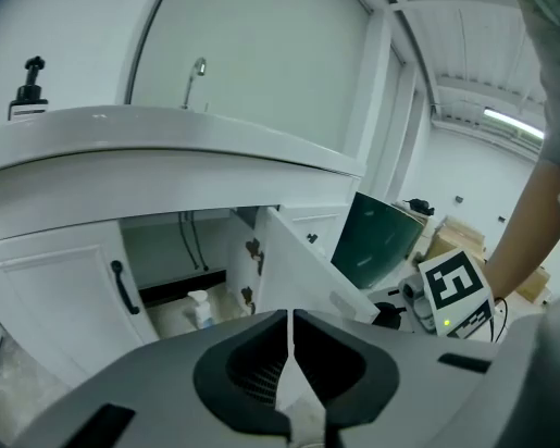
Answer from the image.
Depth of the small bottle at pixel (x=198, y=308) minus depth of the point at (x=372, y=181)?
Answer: -164 cm
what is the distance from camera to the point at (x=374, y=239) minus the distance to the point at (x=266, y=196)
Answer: 38 cm
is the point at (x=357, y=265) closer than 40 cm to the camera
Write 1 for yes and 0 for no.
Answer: 0
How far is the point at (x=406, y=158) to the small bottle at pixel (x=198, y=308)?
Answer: 339 cm
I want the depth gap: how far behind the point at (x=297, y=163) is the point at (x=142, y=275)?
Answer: 35 cm
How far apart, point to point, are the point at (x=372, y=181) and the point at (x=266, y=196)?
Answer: 223 cm
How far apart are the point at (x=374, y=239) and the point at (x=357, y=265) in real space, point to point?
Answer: 22 cm
